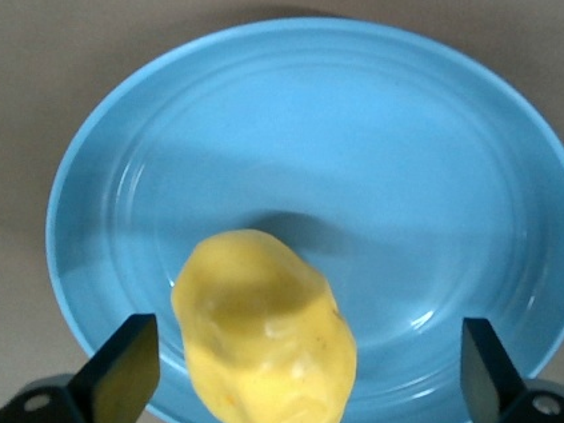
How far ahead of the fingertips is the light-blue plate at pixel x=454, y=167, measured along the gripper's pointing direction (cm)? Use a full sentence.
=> The forward offset of the light-blue plate at pixel x=454, y=167 from the gripper's fingertips along the gripper's pointing direction is 3.2 cm.
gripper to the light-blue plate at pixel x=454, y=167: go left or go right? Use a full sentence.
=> Aligning the TCP with the light-blue plate at pixel x=454, y=167 requires a shift to the right.
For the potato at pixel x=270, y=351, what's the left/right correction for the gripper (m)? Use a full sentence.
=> The left-right offset of the potato at pixel x=270, y=351 with respect to the end effector is 0.014 m left.
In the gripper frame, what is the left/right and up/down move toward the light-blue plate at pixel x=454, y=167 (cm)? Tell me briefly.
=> You'd move 5.0 cm right and 4.7 cm up.
